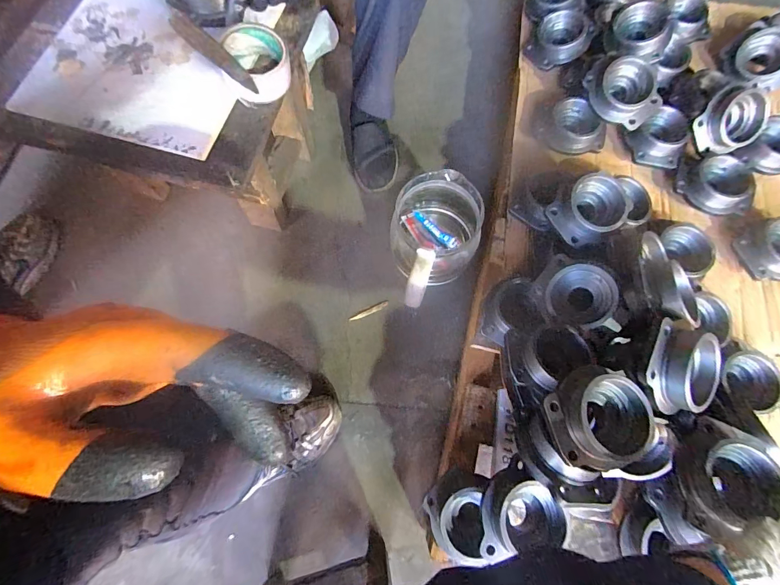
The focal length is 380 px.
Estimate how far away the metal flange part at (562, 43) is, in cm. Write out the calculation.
Edge pixels: (585, 14), (534, 65)
Actual size ≈ 14.1 cm
Size in the image = √((585 − 534)² + (65 − 14)²) = 72 px
Depth = focal length × actual size / size in the image = 380 × 14.1 / 72 = 74.4 cm
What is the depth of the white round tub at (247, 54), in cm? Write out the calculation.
Edge pixels: (251, 22), (250, 106)
Actual size ≈ 11.7 cm
Size in the image = √((251 − 250)² + (106 − 22)²) = 84 px
Depth = focal length × actual size / size in the image = 380 × 11.7 / 84 = 52.9 cm
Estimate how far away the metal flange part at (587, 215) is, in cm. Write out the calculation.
Edge pixels: (556, 233), (622, 186)
Actual size ≈ 11.6 cm
Size in the image = √((622 − 556)² + (233 − 186)²) = 81 px
Depth = focal length × actual size / size in the image = 380 × 11.6 / 81 = 54.4 cm
